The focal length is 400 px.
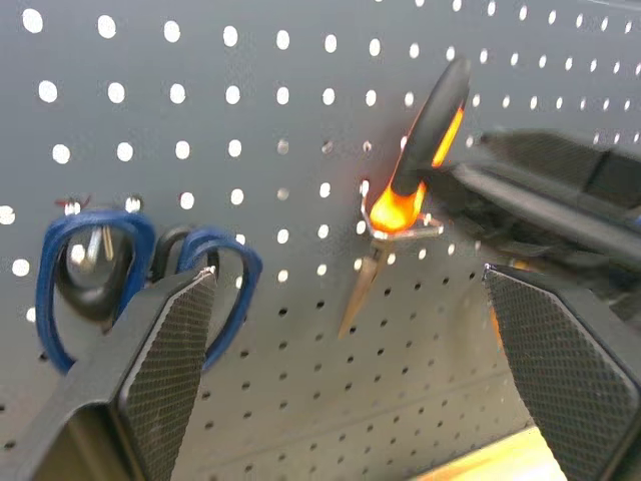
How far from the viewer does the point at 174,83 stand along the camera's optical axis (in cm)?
15.6

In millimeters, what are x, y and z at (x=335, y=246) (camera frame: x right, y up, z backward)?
(8, -2, -210)

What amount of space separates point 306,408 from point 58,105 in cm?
21.2

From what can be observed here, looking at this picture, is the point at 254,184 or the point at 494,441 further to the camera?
the point at 494,441

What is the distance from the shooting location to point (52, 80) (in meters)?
0.14

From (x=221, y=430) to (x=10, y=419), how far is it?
0.10 metres

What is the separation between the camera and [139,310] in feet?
0.24

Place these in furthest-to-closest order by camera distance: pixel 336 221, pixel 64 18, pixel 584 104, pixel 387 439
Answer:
pixel 387 439 → pixel 584 104 → pixel 336 221 → pixel 64 18

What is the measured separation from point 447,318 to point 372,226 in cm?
13.2

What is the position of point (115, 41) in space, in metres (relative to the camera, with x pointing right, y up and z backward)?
(-0.077, 0.076, -0.147)

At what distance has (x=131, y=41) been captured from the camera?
0.487 ft

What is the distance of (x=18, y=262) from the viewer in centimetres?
15.4

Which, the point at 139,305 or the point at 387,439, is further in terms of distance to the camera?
the point at 387,439

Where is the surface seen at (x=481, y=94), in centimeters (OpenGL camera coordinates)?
(8.8, 8.1, -21.4)

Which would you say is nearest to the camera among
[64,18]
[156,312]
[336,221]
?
[156,312]

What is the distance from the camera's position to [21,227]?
0.498 ft

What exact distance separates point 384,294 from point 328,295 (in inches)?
1.61

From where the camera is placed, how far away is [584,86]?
244 millimetres

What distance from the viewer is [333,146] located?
190mm

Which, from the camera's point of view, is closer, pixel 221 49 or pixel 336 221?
pixel 221 49

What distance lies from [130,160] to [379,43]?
0.12 meters

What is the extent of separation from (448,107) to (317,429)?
0.717 feet

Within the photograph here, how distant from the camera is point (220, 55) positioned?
0.16 metres
